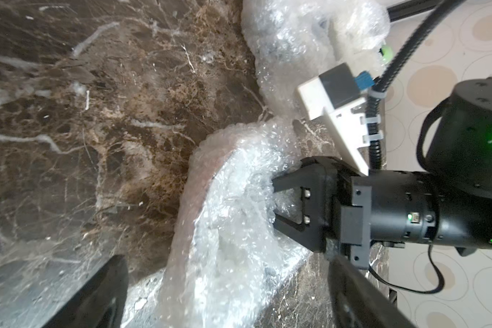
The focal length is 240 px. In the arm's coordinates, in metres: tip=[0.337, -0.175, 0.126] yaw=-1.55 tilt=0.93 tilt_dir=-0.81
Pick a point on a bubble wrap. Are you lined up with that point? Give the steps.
Bubble wrap: pixel (233, 214)
Where the gripper would land, going straight down: (117, 219)
Gap right in the picture ≈ 0.056 m
Gap up in the picture ≈ 0.003 m
Picture right, in the arm's axes = (cos(yaw), sin(yaw)) = (cos(-1.55), sin(-1.55)) = (0.021, -1.000)
Picture up, in the arm's axes = (-sin(yaw), cos(yaw)) = (1.000, 0.021)
Move = gap right × picture right + gap up × picture up = 0.056 × (0.021, -1.000) + 0.003 × (1.000, 0.021) = (0.004, -0.056) m
New position = tip + move = (0.337, -0.175) + (0.004, -0.056) = (0.341, -0.231) m
Length of the move = √(0.004² + (-0.056)²) = 0.056 m
Lined up (within 0.02 m)? 0.056 ≥ 0.02, so no
